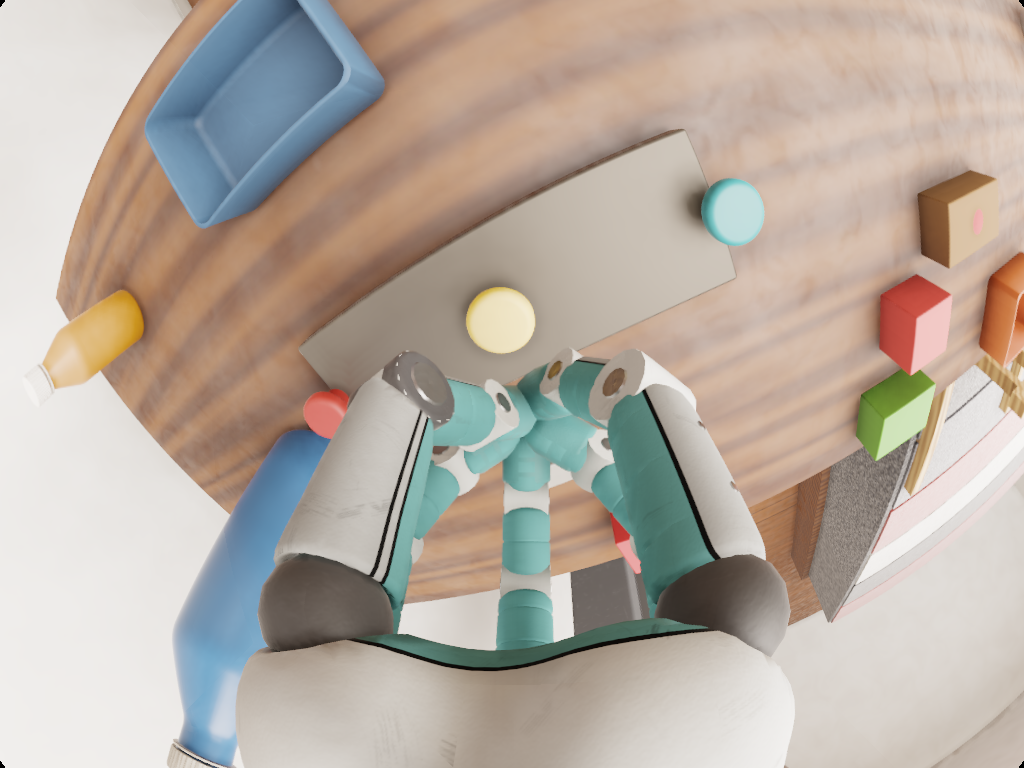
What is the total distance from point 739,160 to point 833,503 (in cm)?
188.3

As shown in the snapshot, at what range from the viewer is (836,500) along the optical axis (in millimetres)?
1236

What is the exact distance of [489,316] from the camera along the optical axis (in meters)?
0.182

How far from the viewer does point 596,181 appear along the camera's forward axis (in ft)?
0.543

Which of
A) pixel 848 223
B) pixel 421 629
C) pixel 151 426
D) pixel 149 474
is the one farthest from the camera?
pixel 421 629

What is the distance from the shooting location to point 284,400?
0.271 meters

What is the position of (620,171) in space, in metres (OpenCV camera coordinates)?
(0.053, -0.103, 0.162)

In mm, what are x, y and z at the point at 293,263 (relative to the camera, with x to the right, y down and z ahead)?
(-140, -77, 210)

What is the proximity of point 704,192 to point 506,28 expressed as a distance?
13.4 cm

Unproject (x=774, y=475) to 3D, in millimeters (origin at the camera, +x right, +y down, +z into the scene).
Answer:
(256, 89, 306)

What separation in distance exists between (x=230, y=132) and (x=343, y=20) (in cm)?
9.7

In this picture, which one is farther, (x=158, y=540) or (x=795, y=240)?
(x=158, y=540)

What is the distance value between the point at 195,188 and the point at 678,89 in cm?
27.3

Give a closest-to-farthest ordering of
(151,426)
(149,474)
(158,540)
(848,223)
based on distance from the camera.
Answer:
(848,223)
(151,426)
(158,540)
(149,474)

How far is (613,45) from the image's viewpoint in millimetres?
139

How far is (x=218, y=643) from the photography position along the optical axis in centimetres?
13.0

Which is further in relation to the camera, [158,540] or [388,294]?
[158,540]

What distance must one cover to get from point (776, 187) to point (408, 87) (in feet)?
0.717

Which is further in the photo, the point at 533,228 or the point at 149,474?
the point at 149,474

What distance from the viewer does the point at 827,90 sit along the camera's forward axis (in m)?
0.129

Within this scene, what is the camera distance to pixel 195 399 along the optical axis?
27.5 centimetres

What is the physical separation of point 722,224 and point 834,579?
2.348 metres

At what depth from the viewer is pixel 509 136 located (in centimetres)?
17.1
